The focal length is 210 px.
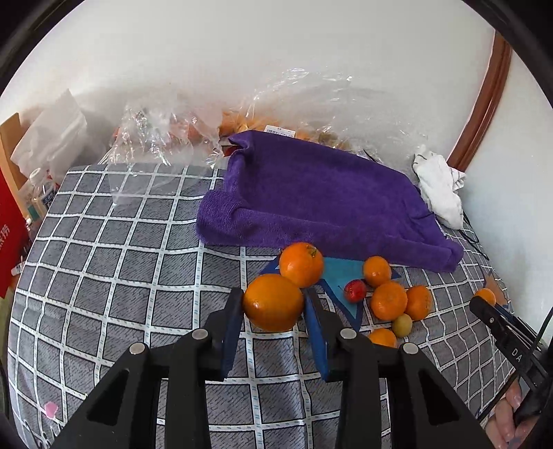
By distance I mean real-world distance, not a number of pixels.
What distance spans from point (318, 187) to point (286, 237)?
13.8 cm

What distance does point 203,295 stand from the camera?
0.555 ft

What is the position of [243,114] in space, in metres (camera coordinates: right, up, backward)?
(-0.057, 0.241, -0.354)

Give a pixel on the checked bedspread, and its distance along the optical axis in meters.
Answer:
(104,276), 0.155 meters

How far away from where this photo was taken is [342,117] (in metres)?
0.39

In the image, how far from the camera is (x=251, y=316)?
0.353ft

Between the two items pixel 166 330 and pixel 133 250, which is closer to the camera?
pixel 166 330

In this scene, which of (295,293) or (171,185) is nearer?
(295,293)

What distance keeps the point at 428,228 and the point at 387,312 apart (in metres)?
0.21

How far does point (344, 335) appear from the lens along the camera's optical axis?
0.07 metres

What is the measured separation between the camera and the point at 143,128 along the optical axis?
24.5 cm

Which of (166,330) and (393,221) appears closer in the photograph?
(166,330)

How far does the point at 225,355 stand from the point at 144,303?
0.12 metres

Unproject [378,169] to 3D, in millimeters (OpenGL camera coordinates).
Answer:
(206, 138, -365)

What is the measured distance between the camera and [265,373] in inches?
5.53

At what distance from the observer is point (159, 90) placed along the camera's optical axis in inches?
13.06

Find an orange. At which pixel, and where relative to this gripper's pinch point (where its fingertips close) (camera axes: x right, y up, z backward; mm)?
(273, 302), offset (0, 3, 27)

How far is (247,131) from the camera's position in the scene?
1.030ft

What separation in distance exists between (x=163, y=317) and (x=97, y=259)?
10.1cm
